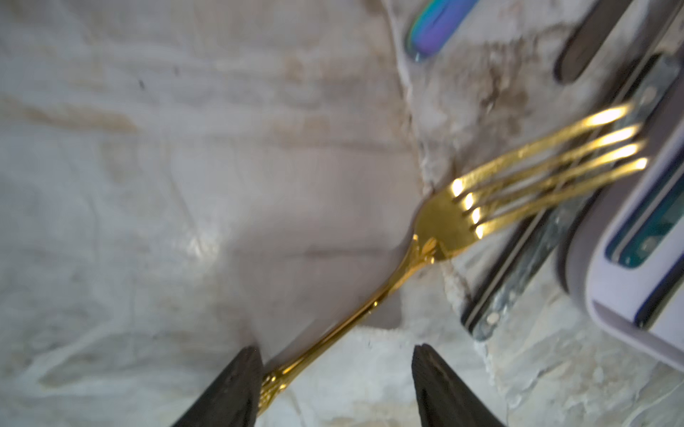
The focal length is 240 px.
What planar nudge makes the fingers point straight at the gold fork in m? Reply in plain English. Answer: Pointing the fingers straight at the gold fork calls for a shift of 0.047 m right and 0.050 m up.
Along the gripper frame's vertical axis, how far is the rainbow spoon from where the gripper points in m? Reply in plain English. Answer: Relative to where the jaws point in the wrist view, the rainbow spoon is 0.108 m up.
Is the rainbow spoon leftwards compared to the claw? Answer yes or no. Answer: No.
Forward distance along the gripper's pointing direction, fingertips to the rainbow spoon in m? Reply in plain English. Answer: Looking down the gripper's axis, the fingertips are behind the rainbow spoon by 0.030 m.
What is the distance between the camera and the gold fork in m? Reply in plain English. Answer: From the viewpoint of this photo, the gold fork is 0.090 m away.
